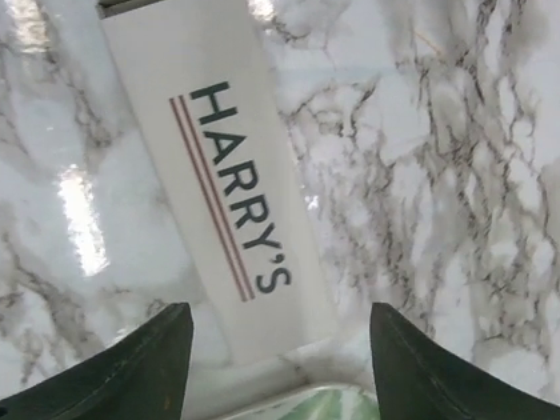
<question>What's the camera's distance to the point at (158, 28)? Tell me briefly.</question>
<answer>209 millimeters or so.</answer>
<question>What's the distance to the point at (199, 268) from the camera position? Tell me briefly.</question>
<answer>The camera is 238 millimeters from the point at (199, 268).</answer>
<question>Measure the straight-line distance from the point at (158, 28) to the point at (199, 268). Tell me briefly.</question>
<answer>Close to 101 millimeters.</answer>
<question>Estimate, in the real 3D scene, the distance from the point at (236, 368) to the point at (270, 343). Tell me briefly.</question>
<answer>Straight line: 49 millimeters.</answer>
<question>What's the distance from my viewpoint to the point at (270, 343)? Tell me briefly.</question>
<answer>Estimated at 254 millimeters.</answer>
